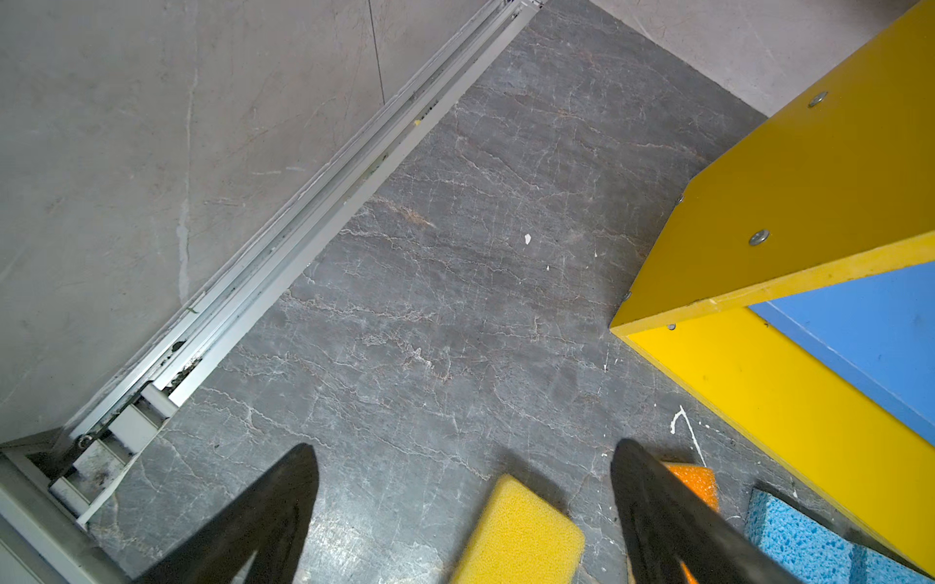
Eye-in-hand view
- Relative to my fingertips, how far to the side is the thick yellow foam block near x=527, y=544 in centimetres? Use a full sentence.
- The side offset from the fingertips to the thick yellow foam block near x=527, y=544 works out to 4.5 centimeters right.
- how far forward must the claw go to be level with the thick yellow foam block near x=527, y=544
Report lengths in centimetres. Use a full sentence.
- Ignoring sideways offset, the thick yellow foam block near x=527, y=544 is ahead of the fingertips along the gripper's axis by 6.9 centimeters.
- Up or down in the image to point at the thick yellow foam block near x=527, y=544? Use a full sentence.
- As shown by the wrist cam, the gripper reaches the thick yellow foam block near x=527, y=544 in aim by moving down.
